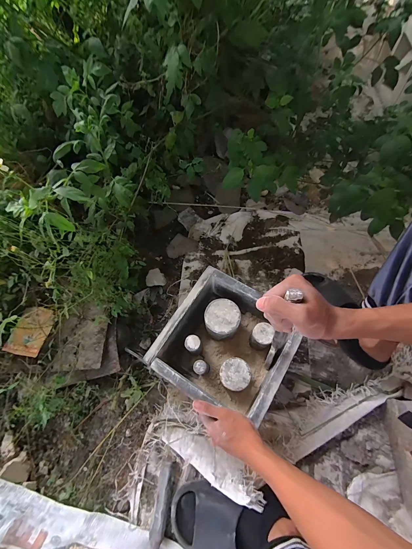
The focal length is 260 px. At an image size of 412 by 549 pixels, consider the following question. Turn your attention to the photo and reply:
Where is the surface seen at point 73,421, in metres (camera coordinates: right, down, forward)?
(-0.294, 0.326, 0.569)

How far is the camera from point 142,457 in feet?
1.752

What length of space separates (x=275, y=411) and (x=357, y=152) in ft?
2.584

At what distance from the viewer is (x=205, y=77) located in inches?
21.82

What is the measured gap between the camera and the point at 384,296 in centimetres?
46.1

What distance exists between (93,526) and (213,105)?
95.5 cm

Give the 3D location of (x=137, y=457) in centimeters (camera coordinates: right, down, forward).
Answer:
(-14.2, 37.9, 53.2)

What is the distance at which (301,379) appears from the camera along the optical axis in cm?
60.5

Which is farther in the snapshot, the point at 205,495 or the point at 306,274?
the point at 306,274

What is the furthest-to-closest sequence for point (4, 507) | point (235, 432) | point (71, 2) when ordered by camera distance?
point (71, 2) → point (4, 507) → point (235, 432)

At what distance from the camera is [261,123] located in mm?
776

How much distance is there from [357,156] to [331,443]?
80.3 centimetres

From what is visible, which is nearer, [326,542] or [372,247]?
[326,542]

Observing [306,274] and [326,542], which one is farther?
[306,274]

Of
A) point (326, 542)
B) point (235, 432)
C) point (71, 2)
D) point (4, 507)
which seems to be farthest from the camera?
point (71, 2)

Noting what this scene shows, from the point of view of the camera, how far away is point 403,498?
1.650ft

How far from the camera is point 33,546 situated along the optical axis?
18.84 inches

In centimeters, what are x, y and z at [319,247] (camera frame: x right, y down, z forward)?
(32.6, -7.7, 73.5)

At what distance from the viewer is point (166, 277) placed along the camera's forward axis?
27.45 inches

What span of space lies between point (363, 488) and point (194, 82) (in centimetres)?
91.3

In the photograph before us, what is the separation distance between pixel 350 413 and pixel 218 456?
0.293 m

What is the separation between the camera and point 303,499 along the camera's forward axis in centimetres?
28.0

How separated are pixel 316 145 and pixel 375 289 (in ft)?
1.864
